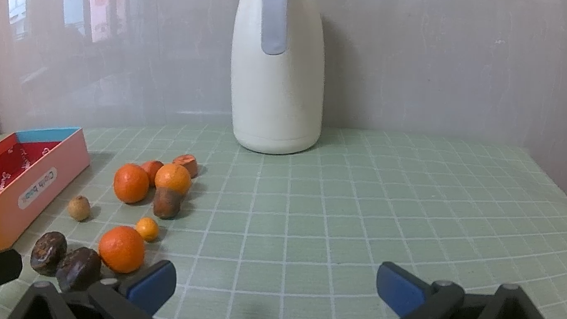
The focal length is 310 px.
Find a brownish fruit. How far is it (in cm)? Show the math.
Pixel: (168, 199)
Opposite edges: (161, 218), (171, 189)
Size in pixels = √((171 - 161)² + (218 - 189)²) = 31 px
Physical size ≈ 2.9 cm
Distance from the camera = focal length × physical size / size in pixels = 310 × 2.9 / 31 = 29.0 cm
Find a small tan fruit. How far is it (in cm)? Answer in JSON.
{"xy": [78, 207], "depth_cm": 27.3}
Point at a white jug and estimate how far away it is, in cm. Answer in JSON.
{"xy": [277, 40], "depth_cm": 29.4}
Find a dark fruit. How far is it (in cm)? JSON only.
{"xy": [48, 250], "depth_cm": 20.9}
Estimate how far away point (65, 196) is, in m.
0.322
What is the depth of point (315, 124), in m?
0.415
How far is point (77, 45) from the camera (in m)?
0.469
